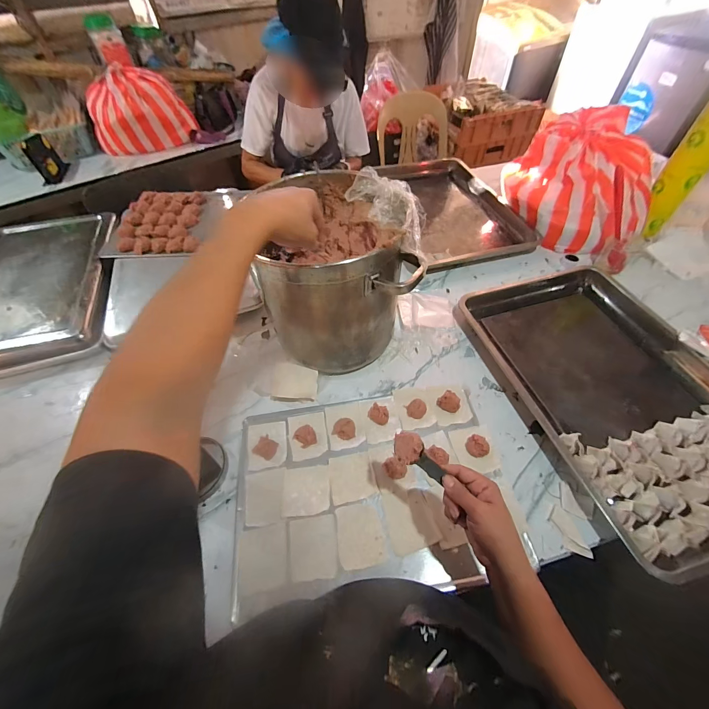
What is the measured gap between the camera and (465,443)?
0.574m

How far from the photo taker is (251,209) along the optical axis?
0.966 ft

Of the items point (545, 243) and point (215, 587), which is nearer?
point (215, 587)

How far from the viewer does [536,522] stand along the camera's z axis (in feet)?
1.617

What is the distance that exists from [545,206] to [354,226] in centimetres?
64.0

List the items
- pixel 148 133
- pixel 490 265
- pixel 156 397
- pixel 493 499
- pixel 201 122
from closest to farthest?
pixel 156 397 < pixel 493 499 < pixel 490 265 < pixel 148 133 < pixel 201 122

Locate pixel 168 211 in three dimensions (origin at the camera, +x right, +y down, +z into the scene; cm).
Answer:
(-58.4, -44.7, 98.1)

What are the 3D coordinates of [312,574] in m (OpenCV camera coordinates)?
(-0.064, 0.336, 0.476)

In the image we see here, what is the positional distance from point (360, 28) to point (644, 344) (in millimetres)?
2614

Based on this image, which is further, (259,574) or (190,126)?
(190,126)

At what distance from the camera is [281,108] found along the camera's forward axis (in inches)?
41.02

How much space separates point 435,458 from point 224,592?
38.3cm

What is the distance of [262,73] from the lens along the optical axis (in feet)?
3.222

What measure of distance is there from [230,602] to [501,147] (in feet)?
7.080

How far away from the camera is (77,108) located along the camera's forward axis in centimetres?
166.9

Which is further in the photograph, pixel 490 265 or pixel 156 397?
pixel 490 265

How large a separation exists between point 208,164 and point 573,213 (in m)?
1.750

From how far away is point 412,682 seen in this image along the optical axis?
0.229m

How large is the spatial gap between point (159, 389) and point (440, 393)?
523mm

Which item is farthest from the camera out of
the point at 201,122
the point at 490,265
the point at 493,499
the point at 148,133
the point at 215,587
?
the point at 201,122

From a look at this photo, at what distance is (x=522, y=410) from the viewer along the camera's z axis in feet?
1.992

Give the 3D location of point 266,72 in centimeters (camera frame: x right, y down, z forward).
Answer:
(-27.4, -87.3, 96.9)

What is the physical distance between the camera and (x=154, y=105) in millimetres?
1497
